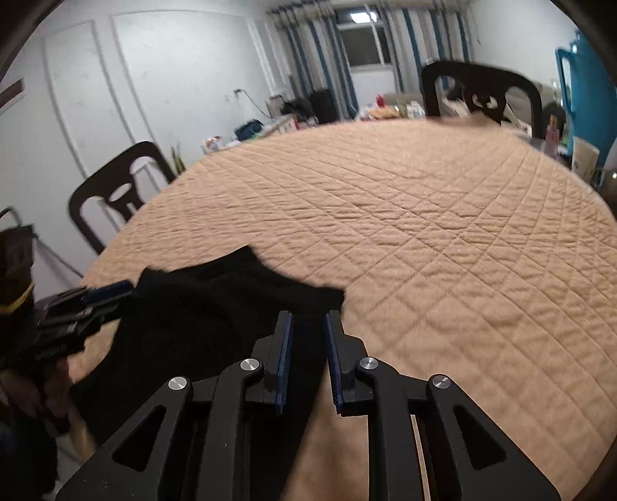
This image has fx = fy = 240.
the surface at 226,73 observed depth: 192.8 cm
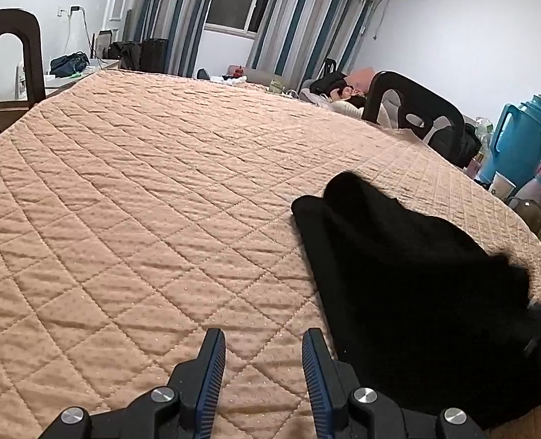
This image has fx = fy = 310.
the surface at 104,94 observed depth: 40.2 cm
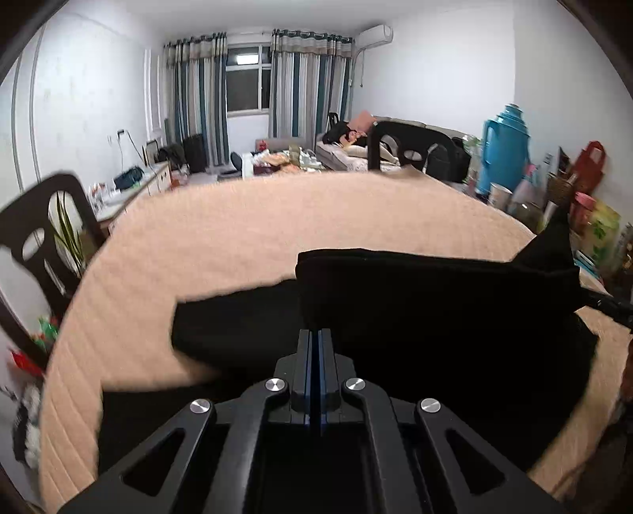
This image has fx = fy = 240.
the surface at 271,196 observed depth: 48.0 cm
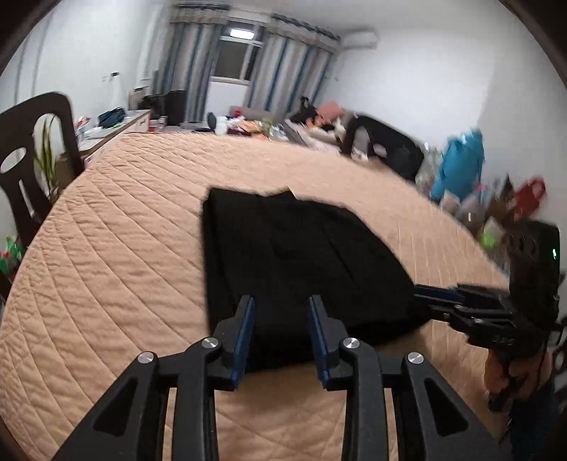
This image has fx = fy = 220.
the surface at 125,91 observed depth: 167.3 cm
